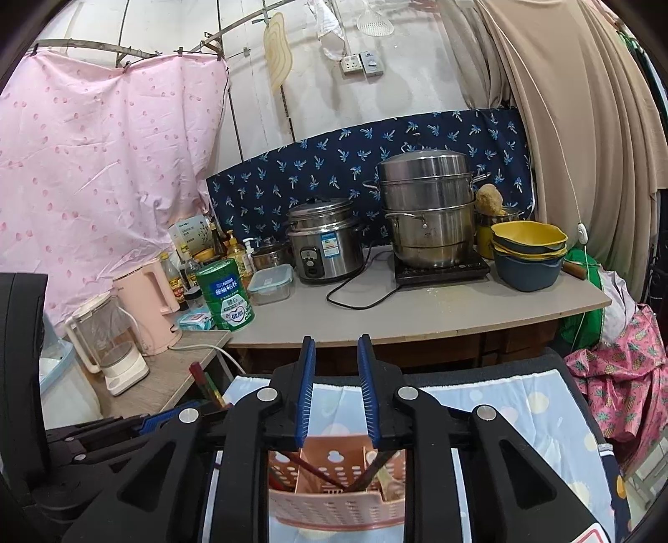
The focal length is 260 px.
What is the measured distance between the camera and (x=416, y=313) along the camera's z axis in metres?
0.59

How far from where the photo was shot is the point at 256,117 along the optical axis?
102.5cm

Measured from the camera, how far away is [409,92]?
2.869 feet

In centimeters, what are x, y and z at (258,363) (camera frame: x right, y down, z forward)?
(-22.0, 23.5, 68.9)

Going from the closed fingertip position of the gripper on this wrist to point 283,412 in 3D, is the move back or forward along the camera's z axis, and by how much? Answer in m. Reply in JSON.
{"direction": "back", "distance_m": 0.054}

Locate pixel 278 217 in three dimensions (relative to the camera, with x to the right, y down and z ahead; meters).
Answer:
(-0.260, -0.287, 1.132)

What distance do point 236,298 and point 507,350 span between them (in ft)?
2.62

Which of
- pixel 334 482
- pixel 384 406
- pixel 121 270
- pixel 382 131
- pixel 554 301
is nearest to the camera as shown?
pixel 384 406

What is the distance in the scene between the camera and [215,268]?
25.55 inches

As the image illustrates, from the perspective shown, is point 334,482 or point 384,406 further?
point 334,482

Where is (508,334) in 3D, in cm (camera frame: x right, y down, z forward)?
(48.7, 15.1, 60.2)

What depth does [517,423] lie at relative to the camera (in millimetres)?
276

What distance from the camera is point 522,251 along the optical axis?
1.656 ft

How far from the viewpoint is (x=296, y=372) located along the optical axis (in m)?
0.10

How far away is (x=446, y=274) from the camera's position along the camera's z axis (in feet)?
2.21

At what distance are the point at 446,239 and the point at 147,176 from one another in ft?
3.58

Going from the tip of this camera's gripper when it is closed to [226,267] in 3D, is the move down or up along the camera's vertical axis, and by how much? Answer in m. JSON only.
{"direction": "up", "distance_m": 0.071}

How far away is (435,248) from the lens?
667mm

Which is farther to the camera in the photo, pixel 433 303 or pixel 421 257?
pixel 421 257

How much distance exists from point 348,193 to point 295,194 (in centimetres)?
22.8

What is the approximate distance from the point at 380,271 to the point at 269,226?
0.59 m

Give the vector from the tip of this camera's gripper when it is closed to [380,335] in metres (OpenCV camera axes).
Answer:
(0.097, 0.083, 0.423)

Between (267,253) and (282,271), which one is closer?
(282,271)

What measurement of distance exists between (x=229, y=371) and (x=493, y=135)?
1.23 meters

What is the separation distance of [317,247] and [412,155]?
40.0cm

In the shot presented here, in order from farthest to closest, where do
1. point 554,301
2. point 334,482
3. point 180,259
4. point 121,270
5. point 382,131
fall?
point 180,259 > point 382,131 > point 121,270 > point 554,301 > point 334,482

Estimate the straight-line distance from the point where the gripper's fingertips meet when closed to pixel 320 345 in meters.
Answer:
0.46
